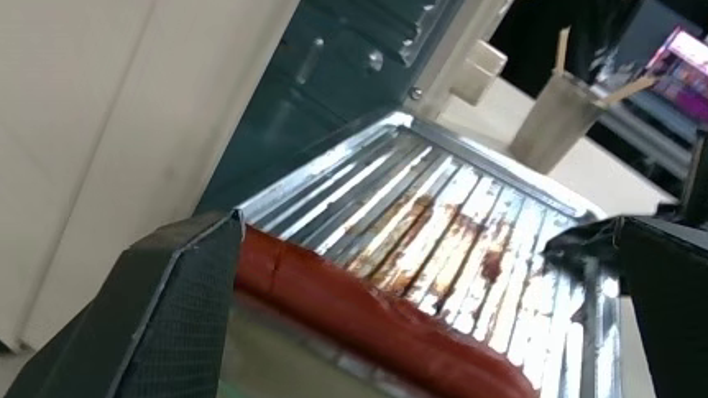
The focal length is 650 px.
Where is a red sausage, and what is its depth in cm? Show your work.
Position in the image: (372, 323)
Edges: (368, 358), (400, 299)
Apparent size = sqrt((400 - 368)^2 + (358 - 299)^2) = 67 px
Physical size: about 1.8 cm
Distance = focal length * physical size / apparent size = 650 * 1.8 / 67 = 17.5 cm
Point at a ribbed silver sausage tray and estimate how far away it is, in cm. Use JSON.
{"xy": [434, 216], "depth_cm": 33.1}
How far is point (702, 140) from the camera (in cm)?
31.0
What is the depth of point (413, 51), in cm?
43.4
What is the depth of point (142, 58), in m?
0.121
